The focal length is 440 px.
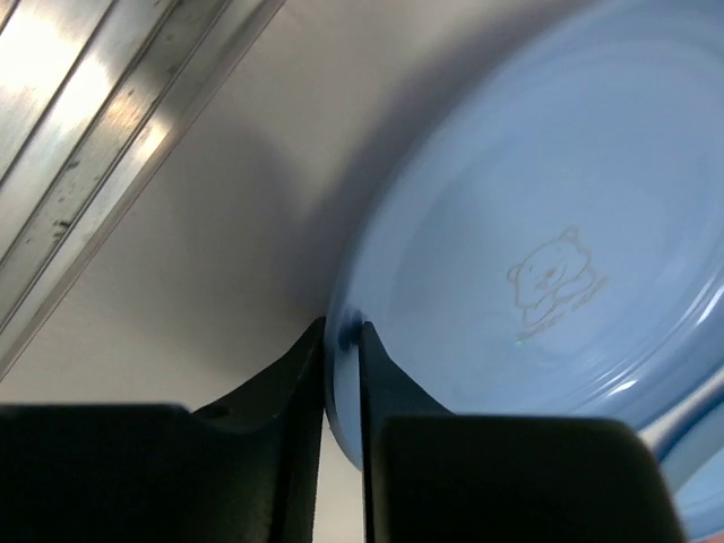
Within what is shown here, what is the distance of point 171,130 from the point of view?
0.113m

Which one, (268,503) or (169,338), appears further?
(169,338)

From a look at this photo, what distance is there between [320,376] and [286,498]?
0.048 m

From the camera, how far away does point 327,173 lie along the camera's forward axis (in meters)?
0.126

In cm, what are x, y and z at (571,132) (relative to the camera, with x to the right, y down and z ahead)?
(6.5, -4.3, 13.5)

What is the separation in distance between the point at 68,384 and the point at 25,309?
0.029 meters

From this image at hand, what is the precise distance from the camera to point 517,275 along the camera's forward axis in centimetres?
16.1

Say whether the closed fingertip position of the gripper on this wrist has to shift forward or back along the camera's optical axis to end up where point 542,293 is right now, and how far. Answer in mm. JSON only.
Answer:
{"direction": "forward", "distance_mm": 21}

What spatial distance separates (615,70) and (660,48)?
0.013 metres

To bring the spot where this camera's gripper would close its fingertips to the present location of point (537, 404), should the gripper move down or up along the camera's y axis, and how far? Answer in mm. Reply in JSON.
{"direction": "down", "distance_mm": 43}

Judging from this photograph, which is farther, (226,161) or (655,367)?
(655,367)

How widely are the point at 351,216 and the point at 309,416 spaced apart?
0.061 meters

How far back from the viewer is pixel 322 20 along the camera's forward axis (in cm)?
10.5

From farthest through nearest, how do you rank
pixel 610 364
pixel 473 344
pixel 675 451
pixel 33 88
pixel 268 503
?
pixel 675 451, pixel 610 364, pixel 473 344, pixel 33 88, pixel 268 503

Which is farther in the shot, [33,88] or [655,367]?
[655,367]

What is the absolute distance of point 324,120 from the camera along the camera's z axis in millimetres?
118

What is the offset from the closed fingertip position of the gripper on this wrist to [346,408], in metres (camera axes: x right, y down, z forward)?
(0.001, 0.030, 0.007)

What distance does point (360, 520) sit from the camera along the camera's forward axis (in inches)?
9.27

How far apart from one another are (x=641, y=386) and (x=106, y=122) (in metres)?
0.247

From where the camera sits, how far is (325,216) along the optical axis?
0.437 ft

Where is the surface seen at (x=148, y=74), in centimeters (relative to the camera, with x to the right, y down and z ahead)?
(-5.1, -4.8, 10.6)

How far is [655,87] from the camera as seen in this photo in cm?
13.4

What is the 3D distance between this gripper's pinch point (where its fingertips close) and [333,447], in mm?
73

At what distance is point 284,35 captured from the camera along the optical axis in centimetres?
10.4

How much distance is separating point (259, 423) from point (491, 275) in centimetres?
11.3

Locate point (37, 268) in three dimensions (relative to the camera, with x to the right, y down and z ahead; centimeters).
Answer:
(-9.2, -0.2, 12.5)

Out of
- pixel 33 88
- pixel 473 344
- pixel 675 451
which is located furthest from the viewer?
pixel 675 451
